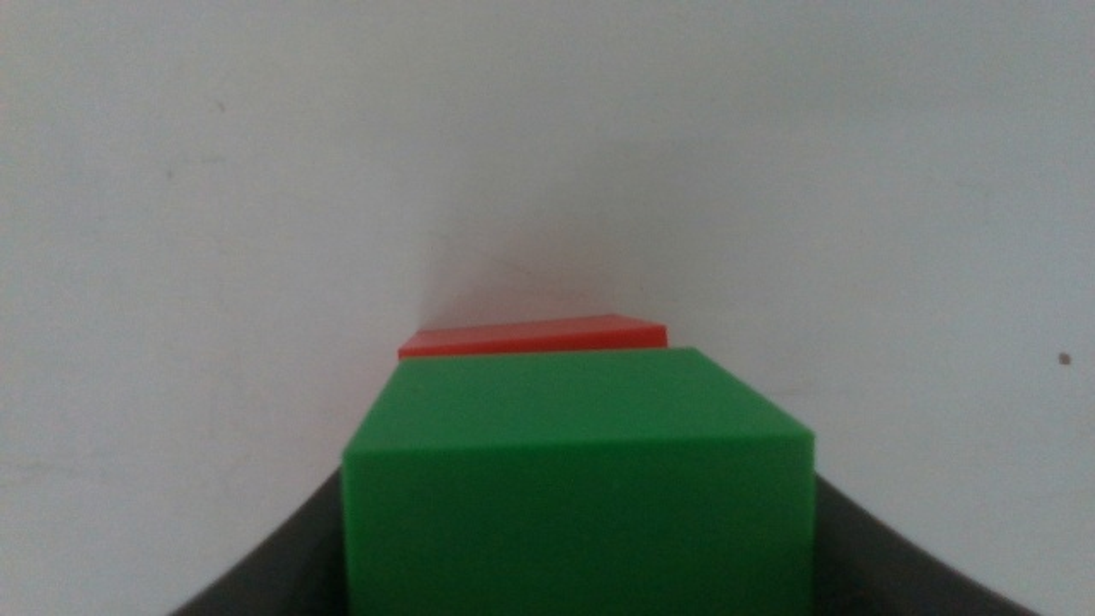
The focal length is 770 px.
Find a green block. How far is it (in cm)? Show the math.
Location: (580, 476)
Endpoints: (344, 482), (813, 482)
Apparent span = 813 - 344 = 469 px
Physical span ≈ 5.6 cm
Distance = focal length * physical span / apparent span = 770 * 5.6 / 469 = 9.2 cm
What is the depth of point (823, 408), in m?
0.199
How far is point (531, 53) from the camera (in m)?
0.189
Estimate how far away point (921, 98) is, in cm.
20.0
